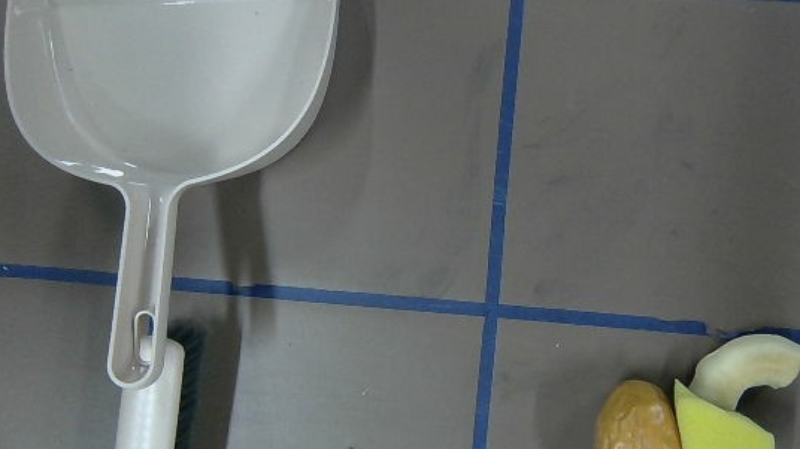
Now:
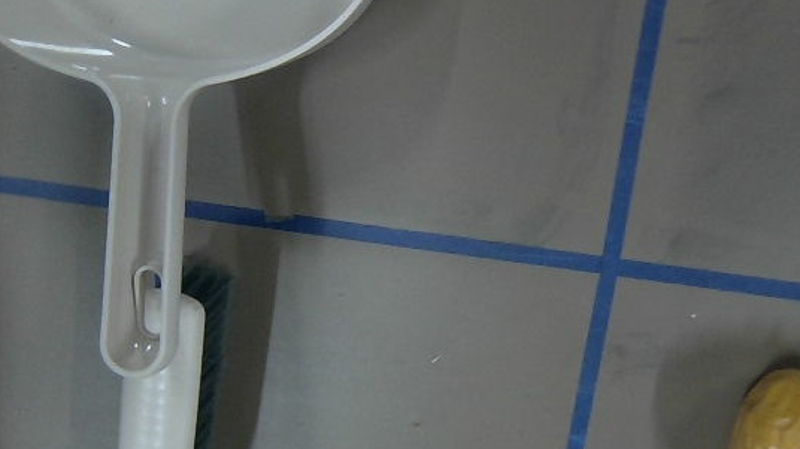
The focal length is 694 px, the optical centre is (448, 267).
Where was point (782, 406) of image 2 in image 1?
[622, 404]
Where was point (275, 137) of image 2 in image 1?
[241, 228]
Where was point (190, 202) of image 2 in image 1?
[177, 276]
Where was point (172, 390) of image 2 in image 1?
[157, 411]
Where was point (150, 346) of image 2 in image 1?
[143, 369]
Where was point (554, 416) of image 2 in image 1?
[459, 434]
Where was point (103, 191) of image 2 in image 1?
[113, 272]
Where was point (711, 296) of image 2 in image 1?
[569, 329]
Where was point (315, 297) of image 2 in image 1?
[271, 347]
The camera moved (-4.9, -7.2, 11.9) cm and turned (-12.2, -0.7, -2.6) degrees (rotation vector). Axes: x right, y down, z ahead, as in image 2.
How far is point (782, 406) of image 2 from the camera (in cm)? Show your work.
In image 1: (622, 404)
Lens distortion: small
With the camera's turn undone = (622, 404) rotated by (12.2, 0.7, 2.6) degrees = (625, 262)
Parallax in x = 625 - 782 = -157 px
Pixels from centre = 625 - 448 = 177 px
Depth = (focal length * move right - pixels from centre * move ahead) / parallax = (694 * (-4.9) - 177 * 11.9) / (-157) = (-3400.6 - 2106.3) / (-157) = -5506.9 / (-157) = 35.1 cm
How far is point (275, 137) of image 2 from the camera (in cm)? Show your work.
In image 1: (241, 228)
Lens distortion: small
With the camera's turn undone = (241, 228) rotated by (12.2, 0.7, 2.6) degrees = (248, 66)
Parallax in y = 66 - 137 = -71 px
Pixels from centre = 66 - 267 = -201 px
Depth = (focal length * move down - pixels from centre * move ahead) / parallax = (694 * (-7.2) - (-201) * 11.9) / (-71) = (-4996.8 - (-2391.9)) / (-71) = -2604.9 / (-71) = 36.7 cm
